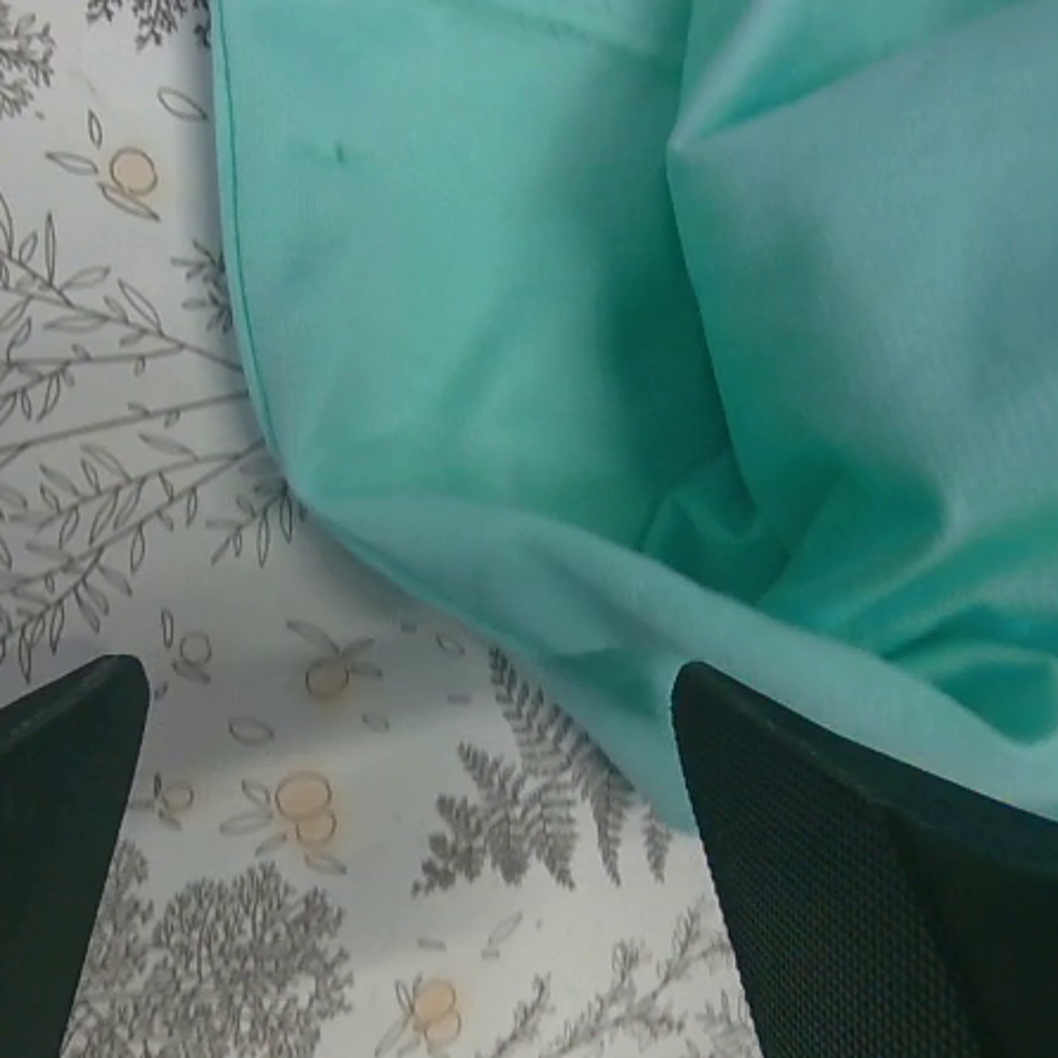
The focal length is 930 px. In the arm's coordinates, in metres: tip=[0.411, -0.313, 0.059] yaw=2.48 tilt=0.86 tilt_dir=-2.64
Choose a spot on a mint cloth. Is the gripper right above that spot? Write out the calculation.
Mint cloth: at (731, 330)
Going straight down, the gripper lands at: (328, 646)
Error right in the picture ≈ 0.068 m
Error up in the picture ≈ 0.061 m
Picture right, in the arm's axes = (cos(yaw), sin(yaw)) = (cos(2.48), sin(2.48)) = (-0.789, 0.614)
Picture up, in the arm's axes = (-sin(yaw), cos(yaw)) = (-0.614, -0.789)
Move = error right * picture right + error up * picture up = 0.068 * (-0.789, 0.614) + 0.061 * (-0.614, -0.789) = (-0.091, -0.006) m
Goal = tip + move = (0.411, -0.313) + (-0.091, -0.006) = (0.320, -0.319) m
Distance to move = sqrt((-0.091)^2 + (-0.006)^2) = 0.091 m
Lined up (within 0.02 m)? 0.091 >= 0.02, so no
